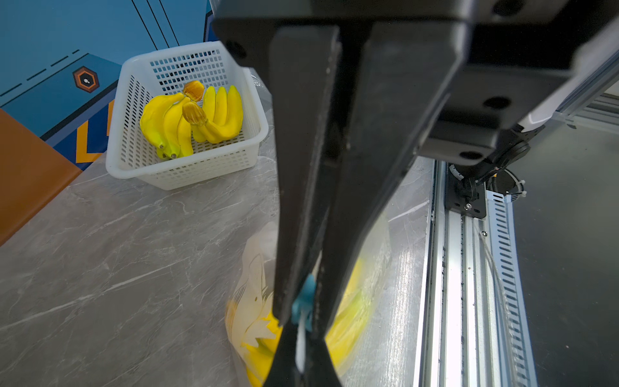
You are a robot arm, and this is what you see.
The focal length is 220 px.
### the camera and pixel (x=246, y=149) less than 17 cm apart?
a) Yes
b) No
b) No

